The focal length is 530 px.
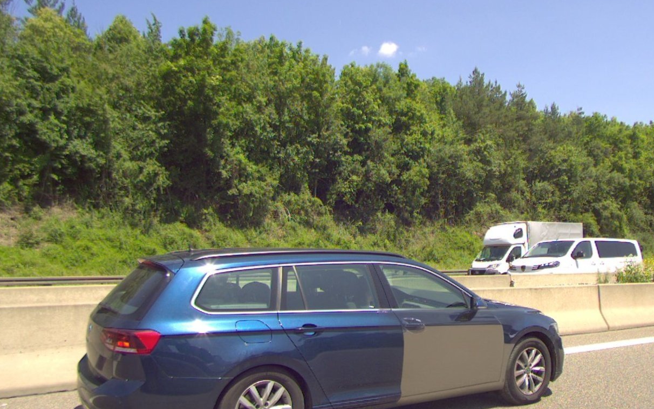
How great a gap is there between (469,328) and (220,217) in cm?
3398

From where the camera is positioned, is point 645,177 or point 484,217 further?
point 645,177

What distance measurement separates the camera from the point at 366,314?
4.08 m

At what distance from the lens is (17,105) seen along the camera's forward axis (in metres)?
31.6

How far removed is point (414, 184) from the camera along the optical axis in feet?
149

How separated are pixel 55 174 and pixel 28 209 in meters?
2.91

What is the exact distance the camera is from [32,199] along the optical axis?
31.7 metres

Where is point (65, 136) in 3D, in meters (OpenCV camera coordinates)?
(-15.77, -3.87, 32.97)

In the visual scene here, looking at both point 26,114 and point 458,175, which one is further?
point 458,175

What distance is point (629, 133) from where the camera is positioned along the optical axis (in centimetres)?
6637

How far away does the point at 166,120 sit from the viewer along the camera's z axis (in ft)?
113

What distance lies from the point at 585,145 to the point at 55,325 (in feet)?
212

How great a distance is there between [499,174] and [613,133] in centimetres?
2018

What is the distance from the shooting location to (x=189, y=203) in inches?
1425

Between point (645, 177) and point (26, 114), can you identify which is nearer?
point (26, 114)

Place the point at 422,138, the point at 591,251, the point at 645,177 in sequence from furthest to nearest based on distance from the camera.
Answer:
the point at 645,177 → the point at 422,138 → the point at 591,251

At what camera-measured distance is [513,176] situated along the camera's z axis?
182 ft

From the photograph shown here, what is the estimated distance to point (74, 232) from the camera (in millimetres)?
30303

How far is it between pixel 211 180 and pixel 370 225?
13649mm

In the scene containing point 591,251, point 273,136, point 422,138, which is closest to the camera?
point 591,251

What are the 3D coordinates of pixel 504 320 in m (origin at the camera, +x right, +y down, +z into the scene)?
(1.65, 1.03, 4.82)

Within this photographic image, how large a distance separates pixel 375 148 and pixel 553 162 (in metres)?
23.4

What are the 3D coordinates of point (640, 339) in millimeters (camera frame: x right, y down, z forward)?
(5071, 2101, 8313)
